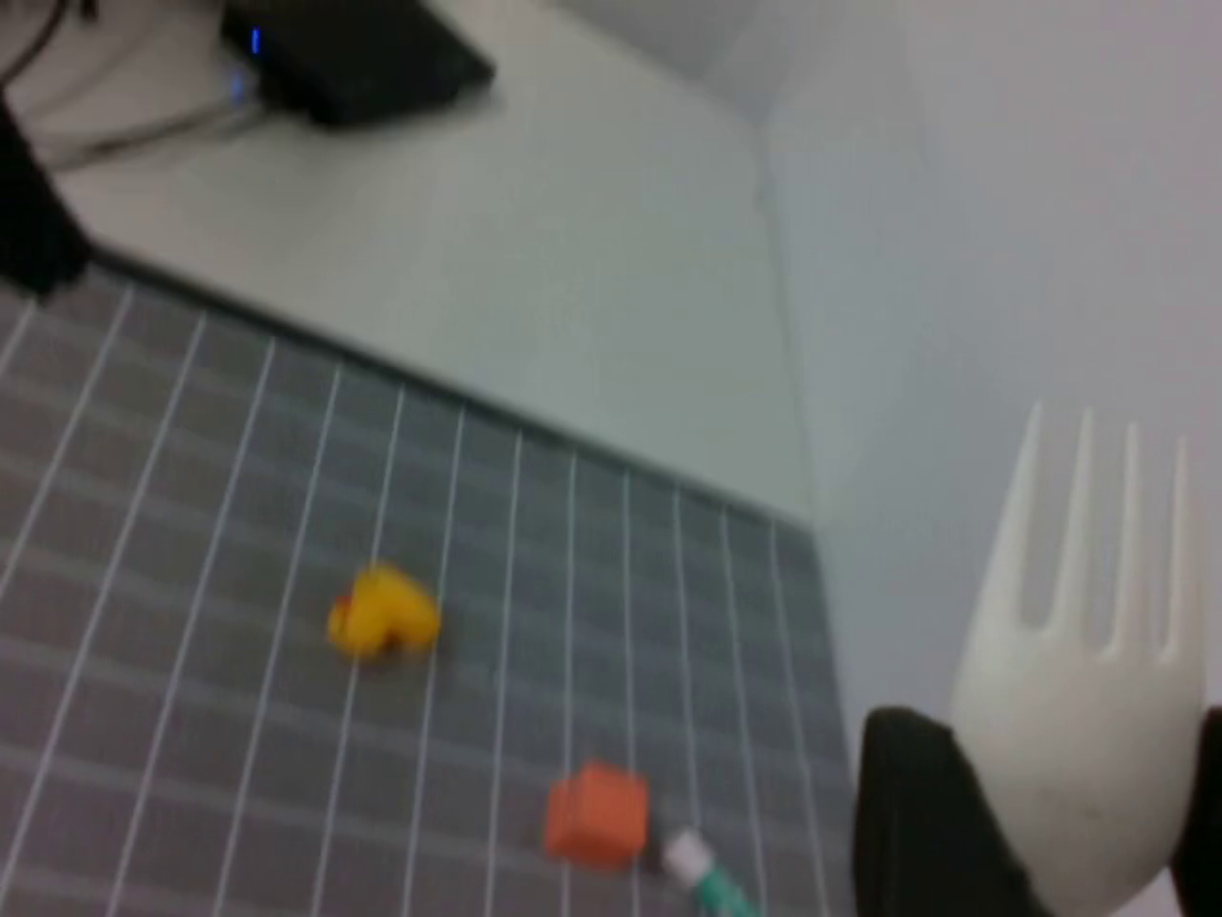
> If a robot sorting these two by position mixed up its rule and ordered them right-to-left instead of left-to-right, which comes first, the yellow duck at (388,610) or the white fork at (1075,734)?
the white fork
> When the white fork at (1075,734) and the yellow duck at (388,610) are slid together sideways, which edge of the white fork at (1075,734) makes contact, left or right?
left
